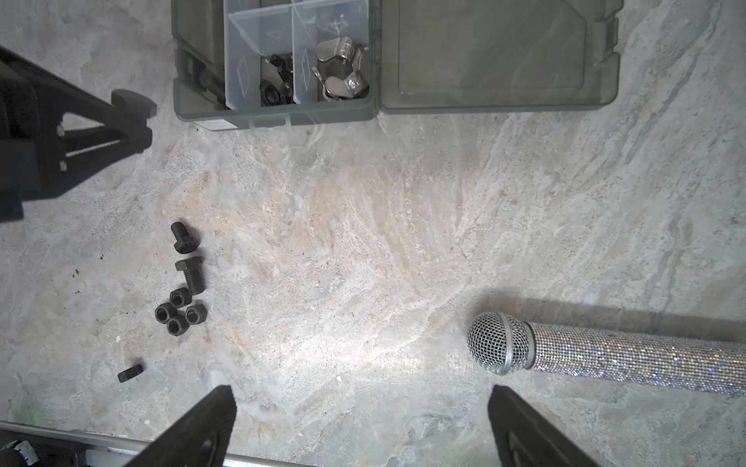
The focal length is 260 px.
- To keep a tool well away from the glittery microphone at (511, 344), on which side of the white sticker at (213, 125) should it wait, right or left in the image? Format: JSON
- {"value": "left"}
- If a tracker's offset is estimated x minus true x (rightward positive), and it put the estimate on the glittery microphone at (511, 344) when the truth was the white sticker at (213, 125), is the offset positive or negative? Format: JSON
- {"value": "positive"}
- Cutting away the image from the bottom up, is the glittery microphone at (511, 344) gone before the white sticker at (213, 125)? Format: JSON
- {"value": "yes"}
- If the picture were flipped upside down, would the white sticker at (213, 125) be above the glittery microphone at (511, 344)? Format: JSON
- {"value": "no"}
